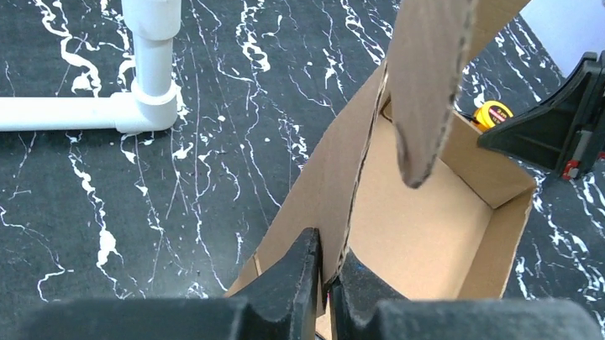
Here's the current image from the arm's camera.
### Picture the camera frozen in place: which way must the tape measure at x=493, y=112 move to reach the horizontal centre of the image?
left

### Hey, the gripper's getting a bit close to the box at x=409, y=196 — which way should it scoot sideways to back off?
left

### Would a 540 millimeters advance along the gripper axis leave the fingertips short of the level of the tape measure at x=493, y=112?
No.

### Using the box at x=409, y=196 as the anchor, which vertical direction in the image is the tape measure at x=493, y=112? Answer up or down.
up

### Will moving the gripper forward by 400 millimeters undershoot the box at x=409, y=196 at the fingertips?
No.

